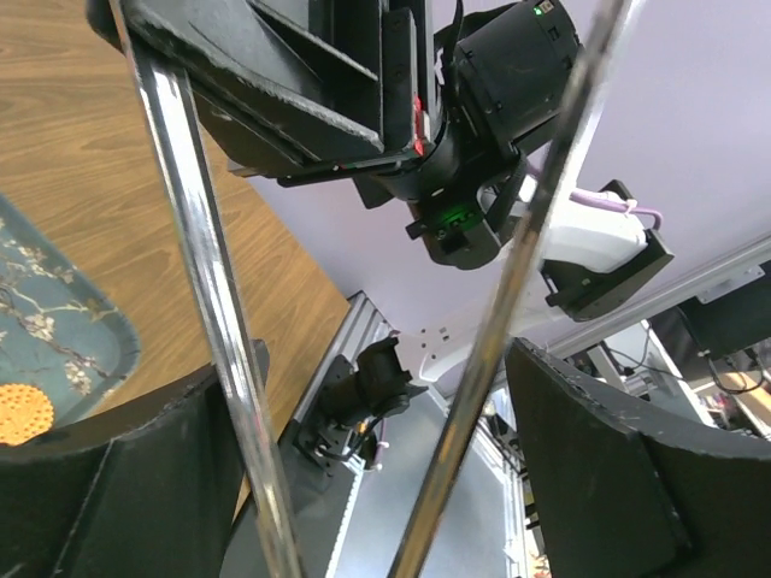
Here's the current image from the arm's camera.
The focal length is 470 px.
The gripper lines up with the orange cookie seen at 25,406 by moving to the left.
Direction to move the gripper sideways, toward the tray seen at 68,343: left.
